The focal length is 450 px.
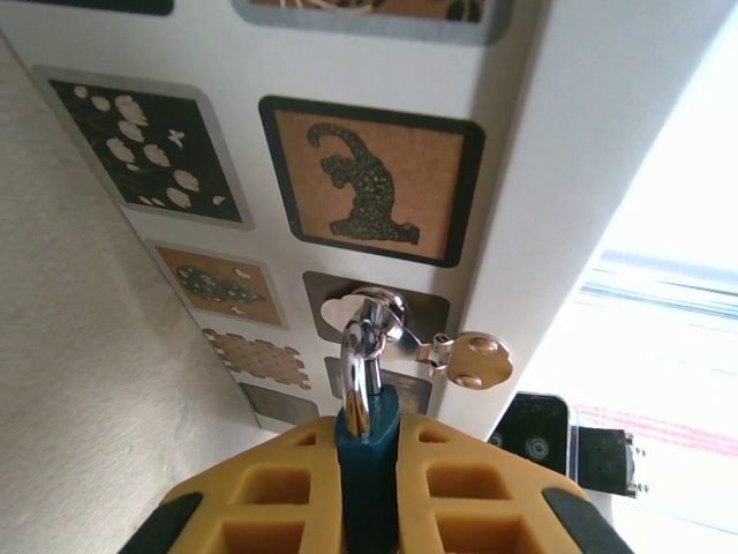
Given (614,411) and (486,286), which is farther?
(614,411)

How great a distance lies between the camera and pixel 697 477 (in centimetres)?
66.5

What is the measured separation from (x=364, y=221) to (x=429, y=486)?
42mm

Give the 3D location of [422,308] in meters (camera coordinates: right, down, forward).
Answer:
(0.011, 0.006, 0.082)

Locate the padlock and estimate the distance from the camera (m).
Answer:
[369, 453], 0.071 m

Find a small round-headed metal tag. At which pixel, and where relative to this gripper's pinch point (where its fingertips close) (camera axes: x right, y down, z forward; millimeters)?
(479, 358), offset (20, -19, -13)

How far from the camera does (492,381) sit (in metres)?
0.085

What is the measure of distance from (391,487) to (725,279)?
951 millimetres

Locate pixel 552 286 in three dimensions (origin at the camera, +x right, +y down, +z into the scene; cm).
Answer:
(2.7, 0.2, 6.4)

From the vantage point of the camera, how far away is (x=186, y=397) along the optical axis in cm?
12.6

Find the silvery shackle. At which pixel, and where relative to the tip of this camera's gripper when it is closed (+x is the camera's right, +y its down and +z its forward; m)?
(360,382), offset (-0.001, -0.017, -0.020)

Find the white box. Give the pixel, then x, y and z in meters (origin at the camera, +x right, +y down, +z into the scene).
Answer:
(554, 173), at (0.022, -0.012, 0.051)

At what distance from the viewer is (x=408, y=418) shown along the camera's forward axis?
0.090 m

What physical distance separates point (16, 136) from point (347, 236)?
0.168 ft

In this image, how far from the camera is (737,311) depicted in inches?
30.50

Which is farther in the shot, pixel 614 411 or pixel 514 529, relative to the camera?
pixel 614 411

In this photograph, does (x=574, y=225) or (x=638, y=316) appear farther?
(x=638, y=316)

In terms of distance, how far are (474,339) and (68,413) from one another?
0.254 ft

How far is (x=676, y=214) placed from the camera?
2.366 feet

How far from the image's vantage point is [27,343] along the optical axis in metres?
0.073

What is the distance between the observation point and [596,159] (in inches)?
1.91
